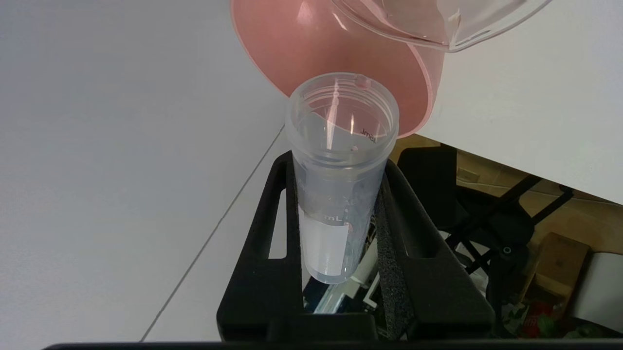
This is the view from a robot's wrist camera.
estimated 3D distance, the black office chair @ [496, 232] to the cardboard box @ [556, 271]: 0.736 metres
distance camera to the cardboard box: 1.528 metres
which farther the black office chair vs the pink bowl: the black office chair
